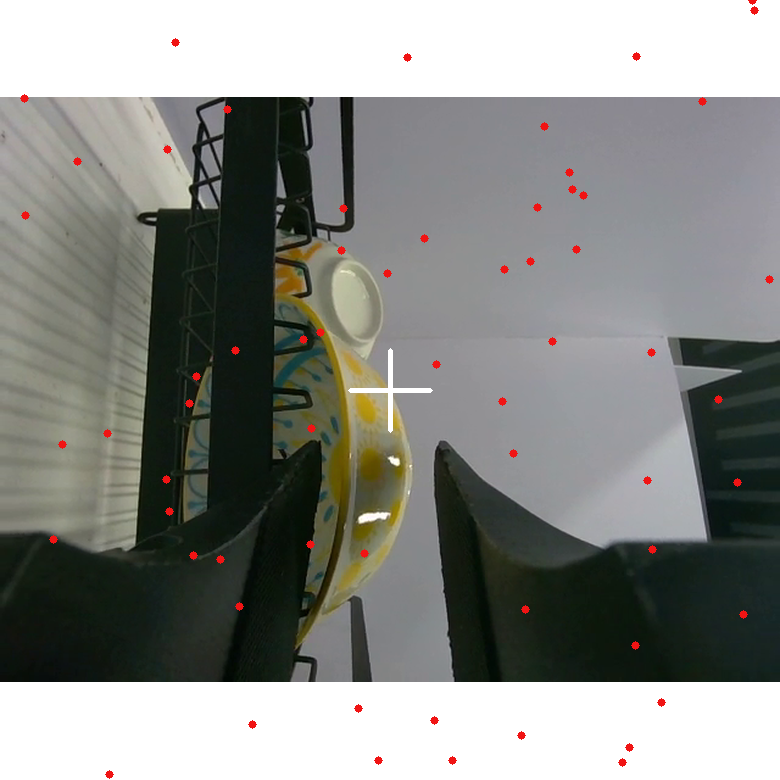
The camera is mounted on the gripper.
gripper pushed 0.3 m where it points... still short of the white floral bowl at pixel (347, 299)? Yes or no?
No
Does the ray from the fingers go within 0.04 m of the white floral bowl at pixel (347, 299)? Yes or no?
No
